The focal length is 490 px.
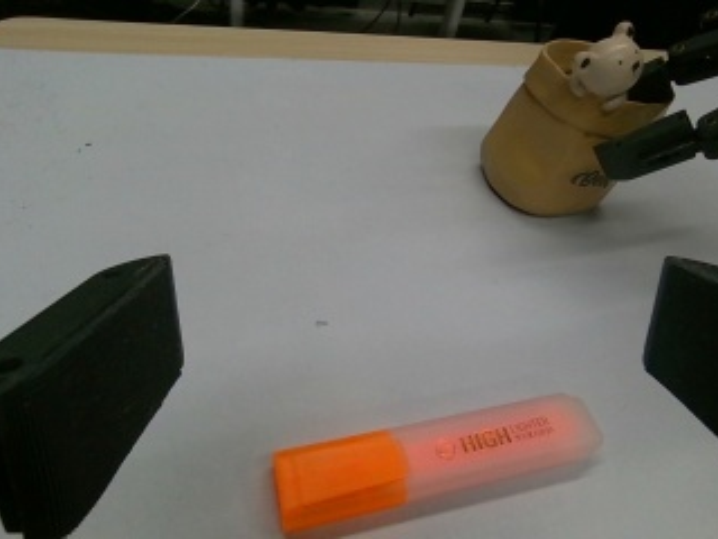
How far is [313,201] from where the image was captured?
25.9 cm

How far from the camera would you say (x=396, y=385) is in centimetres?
19.4

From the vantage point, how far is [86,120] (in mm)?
269

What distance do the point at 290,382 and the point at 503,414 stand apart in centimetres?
8.1

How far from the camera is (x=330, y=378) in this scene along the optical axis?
191 mm

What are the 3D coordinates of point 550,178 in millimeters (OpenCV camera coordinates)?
(106, -50, 265)

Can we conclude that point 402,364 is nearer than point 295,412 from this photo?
No

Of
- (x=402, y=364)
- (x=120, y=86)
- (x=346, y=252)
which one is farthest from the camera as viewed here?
(x=120, y=86)

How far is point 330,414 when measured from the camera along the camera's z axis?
0.181 meters

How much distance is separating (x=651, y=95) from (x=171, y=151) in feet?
0.826

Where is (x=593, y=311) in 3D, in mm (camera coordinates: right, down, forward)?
(119, 21, 240)

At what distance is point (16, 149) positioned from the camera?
24.4cm

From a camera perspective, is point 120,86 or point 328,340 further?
point 120,86

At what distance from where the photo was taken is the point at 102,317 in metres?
0.068

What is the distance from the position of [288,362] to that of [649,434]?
15.3cm

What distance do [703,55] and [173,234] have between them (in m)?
0.261

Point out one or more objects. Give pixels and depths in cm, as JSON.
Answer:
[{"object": "cup", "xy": [550, 147], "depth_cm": 25.6}, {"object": "highlighter", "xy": [438, 461], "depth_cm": 16.4}]

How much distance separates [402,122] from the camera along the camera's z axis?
0.329 m
